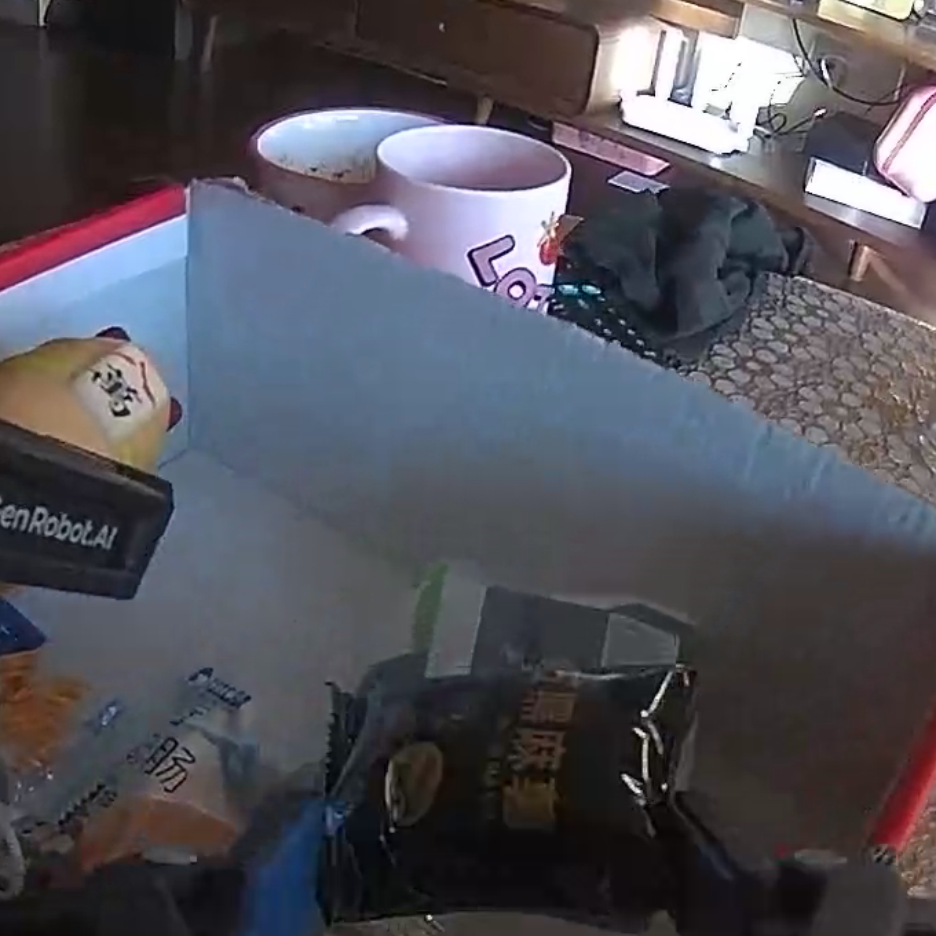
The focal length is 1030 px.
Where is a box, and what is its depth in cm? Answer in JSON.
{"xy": [380, 424], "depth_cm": 31.1}
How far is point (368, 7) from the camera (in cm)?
186.3
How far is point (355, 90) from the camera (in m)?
2.10
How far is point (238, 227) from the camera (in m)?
0.31
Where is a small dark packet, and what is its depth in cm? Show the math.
Position in the image: (518, 790)
Edge pixels: (506, 910), (508, 672)
Apparent size = sqrt((508 - 506)^2 + (910 - 672)^2) = 238 px
Real size: about 3.4 cm
Distance from the camera = focal length * real size / apparent size = 1030 * 3.4 / 238 = 14.7 cm
